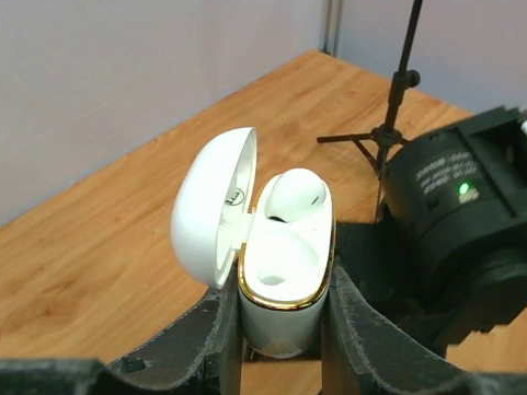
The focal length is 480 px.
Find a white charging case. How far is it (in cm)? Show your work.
Pixel: (221, 232)
Edges: (181, 185), (326, 292)
Apparent size = √((326 - 181)² + (292 - 185)²) = 180 px
Physical size ≈ 4.1 cm
Depth = focal length × physical size / apparent size = 480 × 4.1 / 180 = 10.9 cm
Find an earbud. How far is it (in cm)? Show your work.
Pixel: (296, 199)
Edges: (274, 185), (318, 210)
Apparent size = √((318 - 274)² + (210 - 185)²) = 51 px
Physical size ≈ 1.5 cm
Depth = focal length × physical size / apparent size = 480 × 1.5 / 51 = 14.1 cm
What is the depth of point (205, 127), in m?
0.742
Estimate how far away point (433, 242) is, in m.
0.193
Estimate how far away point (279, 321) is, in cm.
10.8
